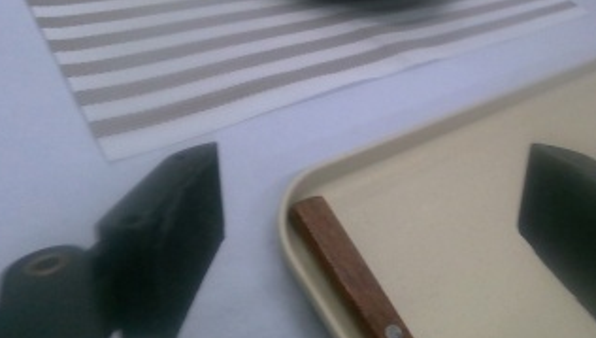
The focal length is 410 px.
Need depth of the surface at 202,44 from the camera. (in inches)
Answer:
Close to 10 in.
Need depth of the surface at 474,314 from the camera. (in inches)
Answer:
Close to 6 in.
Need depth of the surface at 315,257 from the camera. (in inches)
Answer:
Close to 6 in.
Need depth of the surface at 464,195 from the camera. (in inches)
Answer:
Close to 8 in.
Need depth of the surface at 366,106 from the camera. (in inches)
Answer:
Close to 9 in.
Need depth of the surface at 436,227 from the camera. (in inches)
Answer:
Close to 7 in.
